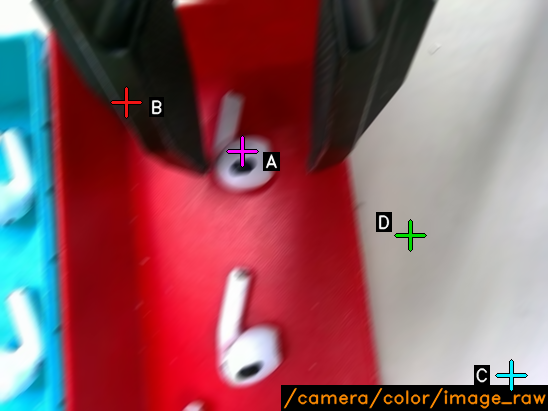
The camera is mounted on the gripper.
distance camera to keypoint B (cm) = 6.3
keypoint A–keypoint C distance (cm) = 11.2
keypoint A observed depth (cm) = 11.0
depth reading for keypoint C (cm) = 10.6
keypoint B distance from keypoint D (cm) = 9.4
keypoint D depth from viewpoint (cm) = 11.4
